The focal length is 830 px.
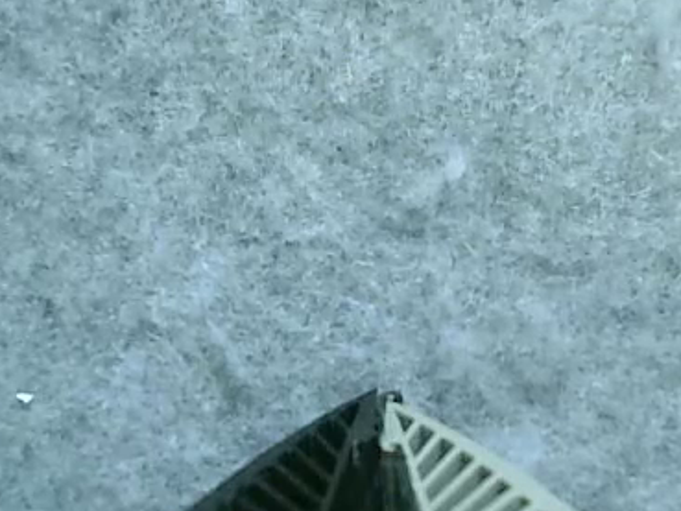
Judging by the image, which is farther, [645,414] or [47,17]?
[47,17]

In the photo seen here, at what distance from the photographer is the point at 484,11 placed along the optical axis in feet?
0.49

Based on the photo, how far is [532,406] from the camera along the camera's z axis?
0.442 feet

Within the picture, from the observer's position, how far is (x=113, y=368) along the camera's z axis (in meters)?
0.15

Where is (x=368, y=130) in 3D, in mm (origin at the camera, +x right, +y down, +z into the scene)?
(5, -22, 149)

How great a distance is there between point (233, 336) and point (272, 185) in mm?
27

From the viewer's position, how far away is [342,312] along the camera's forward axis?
5.63 inches

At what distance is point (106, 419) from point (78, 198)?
1.55 inches

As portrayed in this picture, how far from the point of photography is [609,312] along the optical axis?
136 millimetres

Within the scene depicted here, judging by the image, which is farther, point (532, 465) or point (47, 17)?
point (47, 17)

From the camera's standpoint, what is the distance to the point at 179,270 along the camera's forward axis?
0.15 metres

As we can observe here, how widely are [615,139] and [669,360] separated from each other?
3.9 cm

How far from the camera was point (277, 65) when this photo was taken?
0.506 ft

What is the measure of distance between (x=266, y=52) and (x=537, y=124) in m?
0.05

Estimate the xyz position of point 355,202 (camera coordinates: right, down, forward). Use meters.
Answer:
(0.003, -0.009, 0.147)

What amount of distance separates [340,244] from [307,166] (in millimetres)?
15

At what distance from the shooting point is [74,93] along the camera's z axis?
159mm

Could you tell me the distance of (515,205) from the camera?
0.14 meters

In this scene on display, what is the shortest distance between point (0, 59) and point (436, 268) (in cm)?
8.9

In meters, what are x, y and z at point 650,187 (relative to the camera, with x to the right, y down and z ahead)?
(0.053, -0.012, 0.139)
